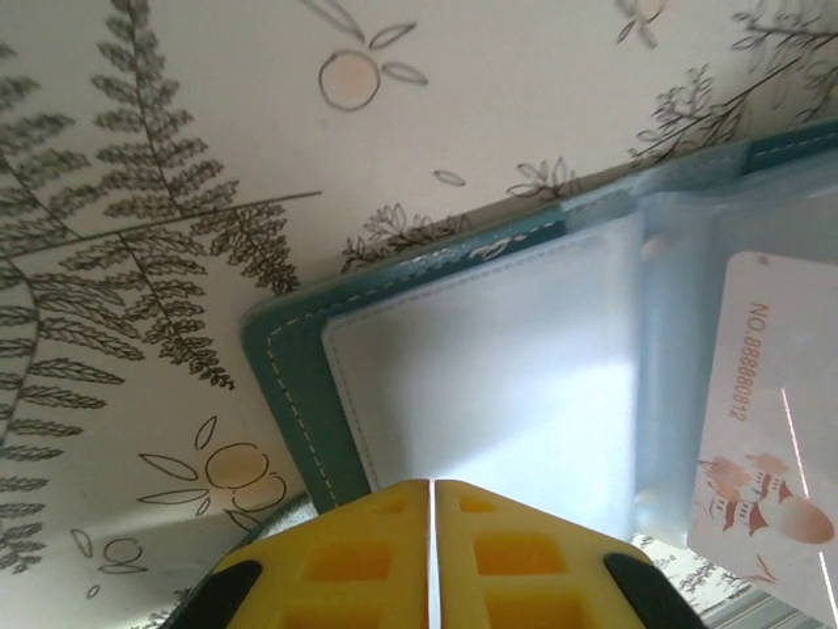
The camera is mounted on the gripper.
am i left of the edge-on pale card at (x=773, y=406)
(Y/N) Y
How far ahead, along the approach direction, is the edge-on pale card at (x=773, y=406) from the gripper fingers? 1.2cm
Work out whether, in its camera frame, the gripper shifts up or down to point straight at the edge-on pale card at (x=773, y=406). up
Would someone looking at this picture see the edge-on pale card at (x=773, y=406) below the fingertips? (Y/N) N
